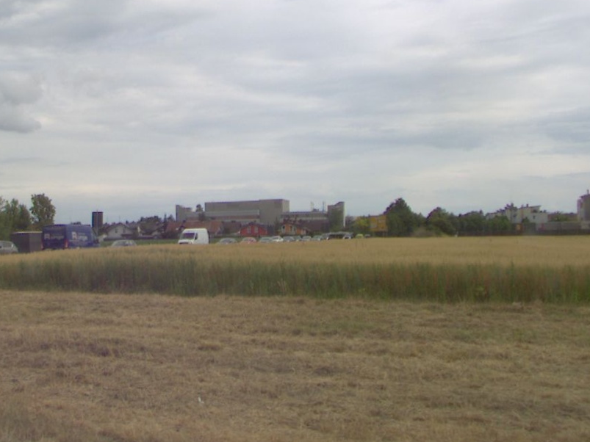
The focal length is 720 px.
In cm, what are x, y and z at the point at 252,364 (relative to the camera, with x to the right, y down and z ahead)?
(-57, 180, 950)

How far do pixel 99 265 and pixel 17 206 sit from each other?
53985 millimetres

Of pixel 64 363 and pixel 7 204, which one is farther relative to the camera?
pixel 7 204

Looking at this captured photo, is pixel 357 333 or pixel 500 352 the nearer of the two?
pixel 500 352

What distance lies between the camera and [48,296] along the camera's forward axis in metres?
18.2

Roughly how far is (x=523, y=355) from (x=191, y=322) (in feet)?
19.1

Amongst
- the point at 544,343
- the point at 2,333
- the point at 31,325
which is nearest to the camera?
the point at 2,333

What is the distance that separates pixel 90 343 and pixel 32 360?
1.63 metres

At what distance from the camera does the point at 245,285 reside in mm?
19918

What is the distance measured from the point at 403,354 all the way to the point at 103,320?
6.06 m

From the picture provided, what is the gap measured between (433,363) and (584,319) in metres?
6.39

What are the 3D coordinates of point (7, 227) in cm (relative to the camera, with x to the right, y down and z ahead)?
(-2813, 56, 6717)

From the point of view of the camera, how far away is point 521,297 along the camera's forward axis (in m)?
18.1

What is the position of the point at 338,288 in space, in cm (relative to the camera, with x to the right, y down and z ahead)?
(102, 167, 1908)

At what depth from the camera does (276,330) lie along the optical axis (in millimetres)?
12961

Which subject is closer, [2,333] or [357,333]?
[2,333]

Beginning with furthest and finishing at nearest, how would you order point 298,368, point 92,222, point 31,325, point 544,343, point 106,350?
point 92,222 → point 31,325 → point 544,343 → point 106,350 → point 298,368

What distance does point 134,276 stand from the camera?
20585 millimetres

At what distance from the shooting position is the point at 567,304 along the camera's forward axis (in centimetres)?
1750

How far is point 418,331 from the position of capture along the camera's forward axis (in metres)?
13.0

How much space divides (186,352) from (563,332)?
6736 millimetres

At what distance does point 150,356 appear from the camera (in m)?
9.79

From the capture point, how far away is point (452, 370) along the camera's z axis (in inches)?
365
